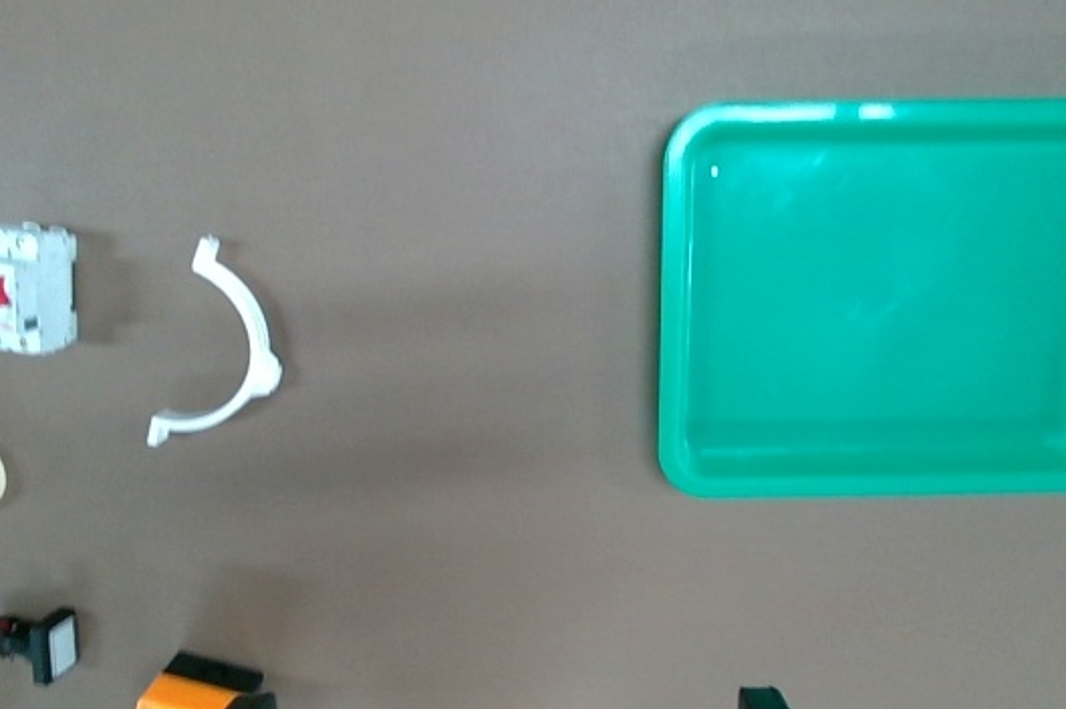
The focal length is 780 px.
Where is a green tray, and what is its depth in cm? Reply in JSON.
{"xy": [911, 287], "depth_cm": 54.2}
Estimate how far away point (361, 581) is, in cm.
60.3
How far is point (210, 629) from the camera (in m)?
0.614
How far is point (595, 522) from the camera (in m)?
0.590
